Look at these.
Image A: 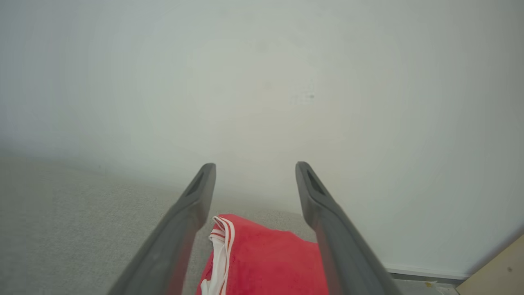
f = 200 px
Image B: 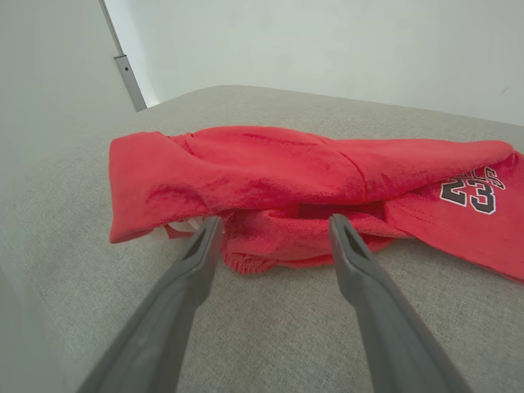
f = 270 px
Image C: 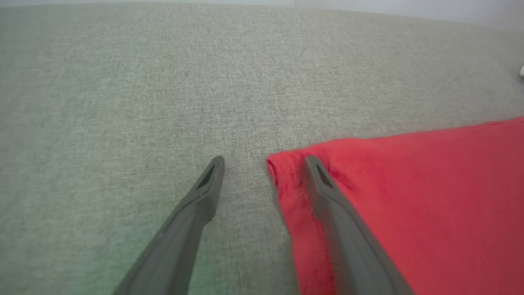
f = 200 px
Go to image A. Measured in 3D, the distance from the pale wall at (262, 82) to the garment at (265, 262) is 321 millimetres.
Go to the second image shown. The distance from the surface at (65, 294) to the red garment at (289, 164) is 191 millimetres.
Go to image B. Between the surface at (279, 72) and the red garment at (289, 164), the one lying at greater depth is the surface at (279, 72).
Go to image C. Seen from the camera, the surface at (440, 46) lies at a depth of 197 millimetres.
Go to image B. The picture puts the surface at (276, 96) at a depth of 475 millimetres.
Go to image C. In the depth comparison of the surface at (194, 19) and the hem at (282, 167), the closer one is the hem at (282, 167).
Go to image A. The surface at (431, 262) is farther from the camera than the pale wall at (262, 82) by 266 millimetres.
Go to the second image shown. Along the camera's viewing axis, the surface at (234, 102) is 479 millimetres out.
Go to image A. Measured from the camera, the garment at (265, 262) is 244 millimetres away.
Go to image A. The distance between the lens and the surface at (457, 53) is 381 millimetres.
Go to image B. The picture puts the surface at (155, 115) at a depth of 493 millimetres.
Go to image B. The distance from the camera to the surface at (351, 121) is 327 millimetres.
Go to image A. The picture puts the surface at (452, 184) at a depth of 522 millimetres.
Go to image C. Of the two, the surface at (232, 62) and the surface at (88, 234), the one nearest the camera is the surface at (88, 234).
